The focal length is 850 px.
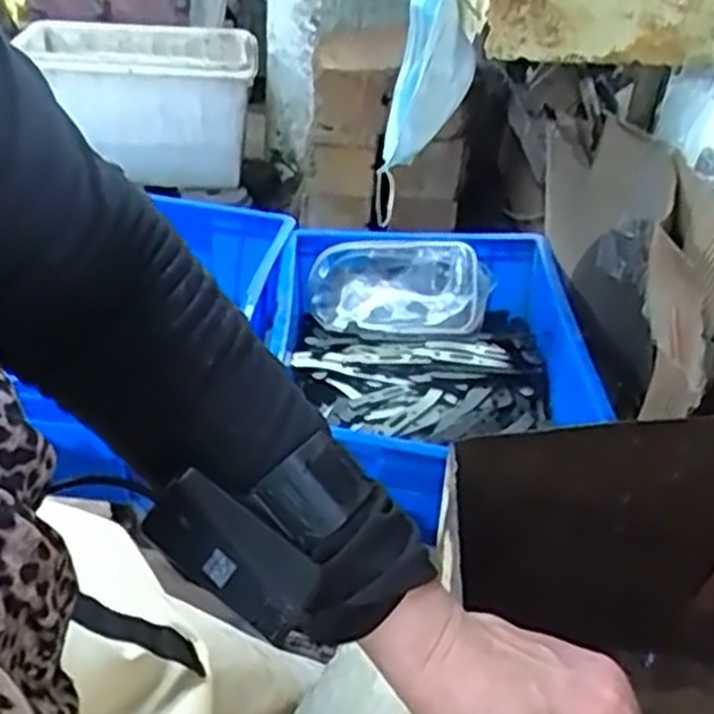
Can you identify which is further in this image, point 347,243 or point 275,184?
point 275,184

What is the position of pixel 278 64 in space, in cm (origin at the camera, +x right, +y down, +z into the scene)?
(-23.5, -87.3, 250.7)

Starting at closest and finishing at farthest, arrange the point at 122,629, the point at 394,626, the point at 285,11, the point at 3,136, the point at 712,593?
1. the point at 3,136
2. the point at 394,626
3. the point at 122,629
4. the point at 712,593
5. the point at 285,11

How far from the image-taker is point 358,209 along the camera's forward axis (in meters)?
2.337

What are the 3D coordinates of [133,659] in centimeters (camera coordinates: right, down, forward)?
(-12.5, 16.9, 47.3)

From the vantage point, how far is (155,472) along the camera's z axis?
339 mm

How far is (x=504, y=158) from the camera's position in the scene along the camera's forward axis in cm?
236.7

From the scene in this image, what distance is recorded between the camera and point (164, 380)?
0.331 metres

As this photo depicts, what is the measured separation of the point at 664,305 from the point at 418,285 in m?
0.368

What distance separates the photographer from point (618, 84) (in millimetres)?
845

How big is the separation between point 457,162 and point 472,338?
4.611 feet

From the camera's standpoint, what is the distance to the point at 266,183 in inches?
104.56

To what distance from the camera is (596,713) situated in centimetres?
33.6

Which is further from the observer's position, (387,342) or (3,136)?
(387,342)

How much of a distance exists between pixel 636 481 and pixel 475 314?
39.9 cm

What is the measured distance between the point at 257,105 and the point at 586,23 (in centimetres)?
227.4

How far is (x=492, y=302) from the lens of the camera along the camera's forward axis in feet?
3.311

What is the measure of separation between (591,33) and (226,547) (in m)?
0.495

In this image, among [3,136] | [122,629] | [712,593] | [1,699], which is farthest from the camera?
[712,593]

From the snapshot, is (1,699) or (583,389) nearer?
(1,699)

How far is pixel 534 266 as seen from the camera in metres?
0.942

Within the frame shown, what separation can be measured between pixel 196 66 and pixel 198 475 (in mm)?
2257

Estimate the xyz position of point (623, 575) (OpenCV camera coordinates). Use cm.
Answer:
(19.8, 16.1, 63.2)
